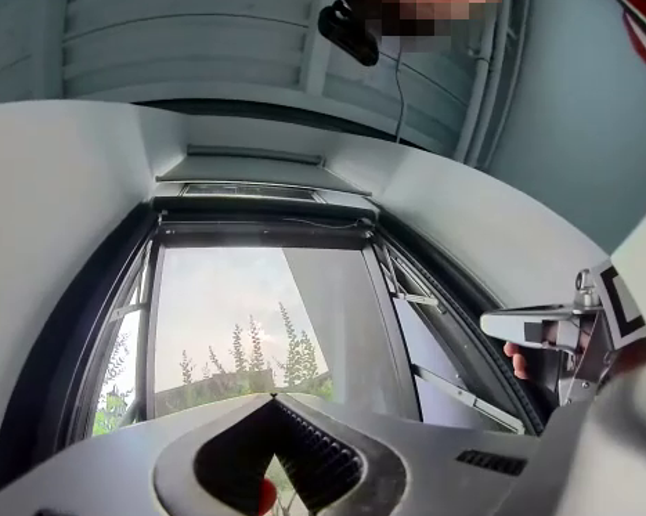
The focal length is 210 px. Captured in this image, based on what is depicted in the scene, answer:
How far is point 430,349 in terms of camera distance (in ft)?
1.672

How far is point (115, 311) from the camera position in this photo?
0.744ft

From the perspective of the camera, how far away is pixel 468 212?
49.1 cm

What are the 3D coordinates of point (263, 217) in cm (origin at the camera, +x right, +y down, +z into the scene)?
(-16.0, -11.4, 56.1)

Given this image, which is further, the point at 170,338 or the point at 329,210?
the point at 329,210

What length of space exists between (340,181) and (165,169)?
681 mm

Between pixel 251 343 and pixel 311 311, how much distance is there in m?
0.189

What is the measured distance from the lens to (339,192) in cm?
75.1

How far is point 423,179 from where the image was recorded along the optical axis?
61.3 centimetres

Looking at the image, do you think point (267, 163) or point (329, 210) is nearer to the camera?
point (329, 210)

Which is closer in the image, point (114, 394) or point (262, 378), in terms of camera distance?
point (114, 394)

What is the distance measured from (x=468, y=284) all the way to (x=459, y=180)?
259 millimetres

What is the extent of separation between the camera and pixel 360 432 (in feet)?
0.204

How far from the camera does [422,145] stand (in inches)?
61.95

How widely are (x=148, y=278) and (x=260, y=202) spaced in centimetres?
35.9

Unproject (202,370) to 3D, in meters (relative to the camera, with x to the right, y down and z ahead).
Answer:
(-0.255, 0.241, 0.361)

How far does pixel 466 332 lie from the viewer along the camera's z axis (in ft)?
1.316
